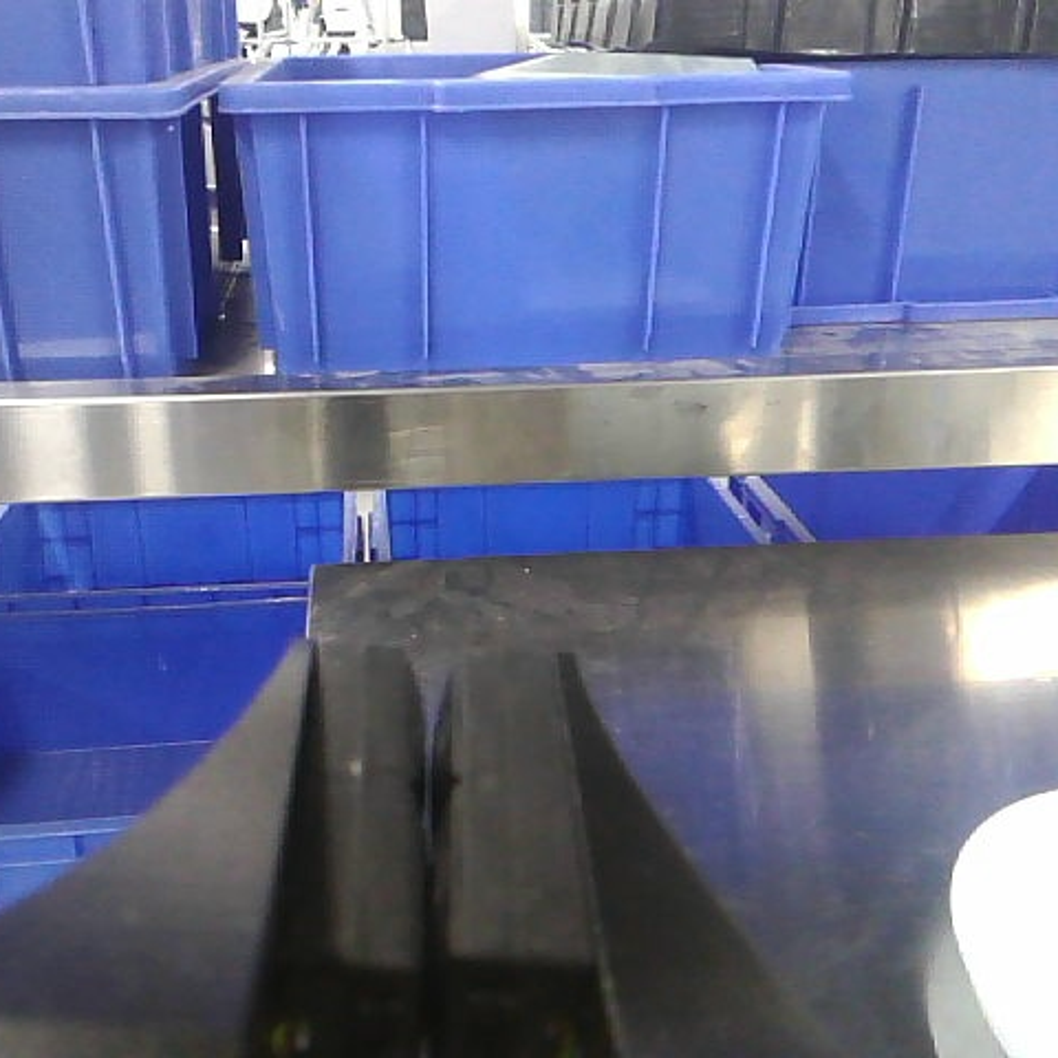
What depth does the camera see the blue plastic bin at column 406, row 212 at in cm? 62.3
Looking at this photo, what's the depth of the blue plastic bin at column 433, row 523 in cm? 141.6
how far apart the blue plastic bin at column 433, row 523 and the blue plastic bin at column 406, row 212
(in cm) 82.2
